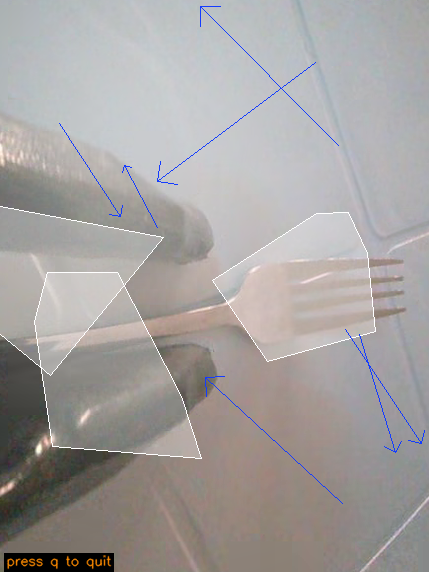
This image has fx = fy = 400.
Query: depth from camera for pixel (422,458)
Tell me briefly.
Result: 6.0 in from the camera.
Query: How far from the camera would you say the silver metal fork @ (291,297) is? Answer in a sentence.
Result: It's roughly 4.7 in from the lens.
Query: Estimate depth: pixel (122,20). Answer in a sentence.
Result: Its depth is about 4.0 in.
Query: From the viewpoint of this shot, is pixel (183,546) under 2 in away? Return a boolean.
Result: False
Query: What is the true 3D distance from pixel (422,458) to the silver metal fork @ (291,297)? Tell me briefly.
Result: 3.6 in or so.
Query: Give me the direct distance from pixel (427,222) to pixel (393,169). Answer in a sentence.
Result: I get 1.1 in.
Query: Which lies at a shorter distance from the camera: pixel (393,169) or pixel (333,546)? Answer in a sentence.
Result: Pixel (333,546) sits closer.
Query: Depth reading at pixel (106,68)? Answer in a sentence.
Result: Its depth is about 3.7 in.
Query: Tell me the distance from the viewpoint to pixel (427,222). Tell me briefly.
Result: Around 6.4 in.
